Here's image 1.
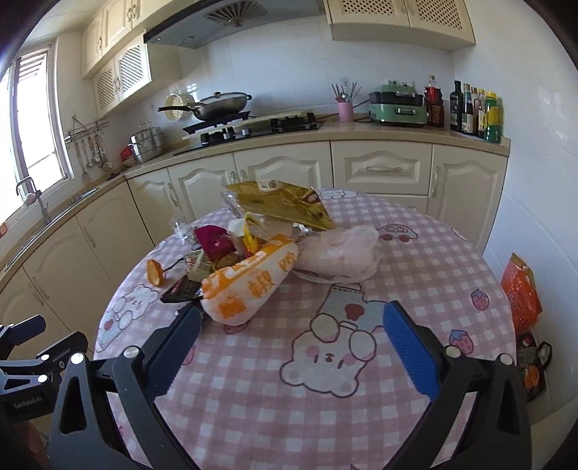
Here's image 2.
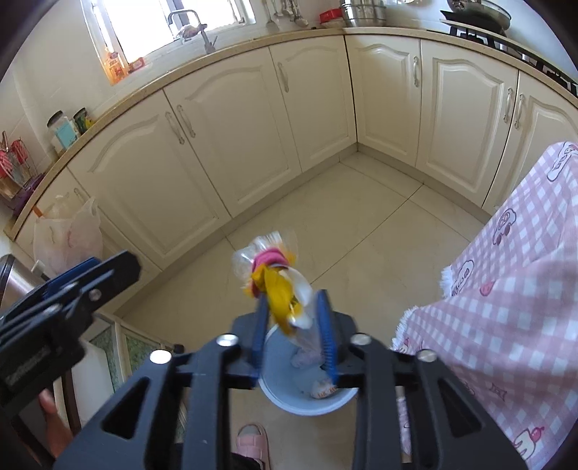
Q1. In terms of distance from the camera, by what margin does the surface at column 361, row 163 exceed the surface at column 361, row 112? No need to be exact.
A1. 7 inches.

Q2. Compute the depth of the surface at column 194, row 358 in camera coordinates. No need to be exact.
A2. 3 inches.

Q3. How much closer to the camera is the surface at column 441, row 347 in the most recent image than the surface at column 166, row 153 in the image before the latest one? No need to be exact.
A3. 47 inches.

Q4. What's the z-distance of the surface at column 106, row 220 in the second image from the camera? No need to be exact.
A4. 25 inches.

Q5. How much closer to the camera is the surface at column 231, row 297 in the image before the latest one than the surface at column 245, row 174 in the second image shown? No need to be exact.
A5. 29 inches.

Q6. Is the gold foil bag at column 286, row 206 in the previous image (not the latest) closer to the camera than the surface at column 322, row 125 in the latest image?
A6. Yes.

